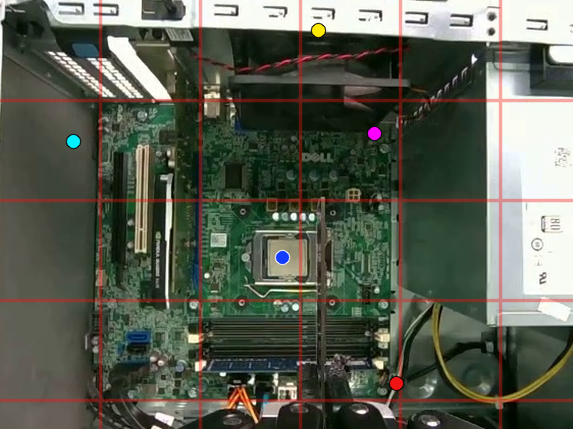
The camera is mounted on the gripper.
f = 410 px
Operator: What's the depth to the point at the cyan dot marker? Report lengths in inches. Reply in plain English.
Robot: In this image, the depth of the point at the cyan dot marker is roughly 12.0 inches.
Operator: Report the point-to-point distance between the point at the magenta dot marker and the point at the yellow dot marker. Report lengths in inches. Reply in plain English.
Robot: From the point at the magenta dot marker to the point at the yellow dot marker it is 6.7 inches.
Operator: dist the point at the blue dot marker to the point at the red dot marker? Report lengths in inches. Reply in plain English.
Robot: The point at the blue dot marker and the point at the red dot marker are 5.5 inches apart.
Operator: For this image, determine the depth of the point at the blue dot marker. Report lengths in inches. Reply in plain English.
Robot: The distance from the camera to the point at the blue dot marker comes out to 13.0 inches.
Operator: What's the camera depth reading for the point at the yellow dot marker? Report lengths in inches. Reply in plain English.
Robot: Looking through the camera, the point at the yellow dot marker is about 7.3 inches away.
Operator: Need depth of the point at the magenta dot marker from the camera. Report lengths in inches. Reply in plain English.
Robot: The picture puts the point at the magenta dot marker at a depth of 13.6 inches.
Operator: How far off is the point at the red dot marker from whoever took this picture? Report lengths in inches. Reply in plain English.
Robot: The point at the red dot marker lies at roughly 12.9 inches from the camera.
